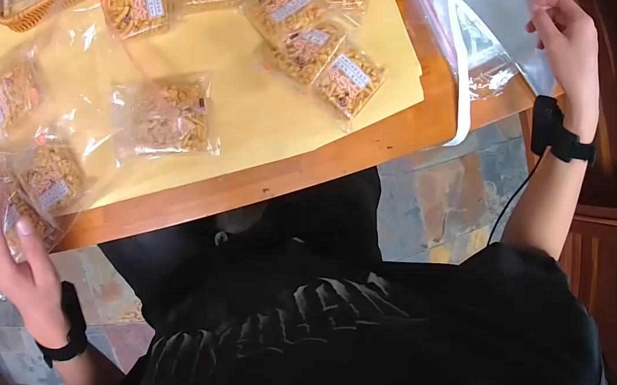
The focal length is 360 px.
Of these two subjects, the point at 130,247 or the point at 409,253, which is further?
the point at 409,253

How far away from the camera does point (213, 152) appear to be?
1.195 ft

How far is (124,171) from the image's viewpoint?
0.346 metres

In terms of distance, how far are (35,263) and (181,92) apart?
0.743 ft

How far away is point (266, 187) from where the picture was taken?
392 mm

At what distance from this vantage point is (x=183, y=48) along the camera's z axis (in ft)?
1.148

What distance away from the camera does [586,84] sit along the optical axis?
0.931 ft

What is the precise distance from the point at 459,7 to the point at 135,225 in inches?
19.37

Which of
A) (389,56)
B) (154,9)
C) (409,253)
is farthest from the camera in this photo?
(409,253)

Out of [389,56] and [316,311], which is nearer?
[316,311]

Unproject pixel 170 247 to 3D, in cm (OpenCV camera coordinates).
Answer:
(-20.9, 9.1, 52.1)

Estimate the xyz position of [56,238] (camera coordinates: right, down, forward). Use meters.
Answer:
(-0.280, 0.066, 0.330)

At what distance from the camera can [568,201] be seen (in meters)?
0.352

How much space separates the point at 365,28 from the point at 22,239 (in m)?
0.424

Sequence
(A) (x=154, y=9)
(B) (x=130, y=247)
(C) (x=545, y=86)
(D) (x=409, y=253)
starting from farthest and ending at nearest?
(D) (x=409, y=253)
(B) (x=130, y=247)
(C) (x=545, y=86)
(A) (x=154, y=9)

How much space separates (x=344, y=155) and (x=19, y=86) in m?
0.388

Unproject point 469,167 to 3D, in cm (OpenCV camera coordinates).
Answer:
(60.9, -7.5, 125.6)

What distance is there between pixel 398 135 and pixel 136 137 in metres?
0.296

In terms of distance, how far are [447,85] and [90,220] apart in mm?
463

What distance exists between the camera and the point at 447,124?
0.427 meters

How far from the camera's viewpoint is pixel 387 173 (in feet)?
3.863

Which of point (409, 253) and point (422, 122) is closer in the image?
point (422, 122)

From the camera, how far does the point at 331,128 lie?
396 mm
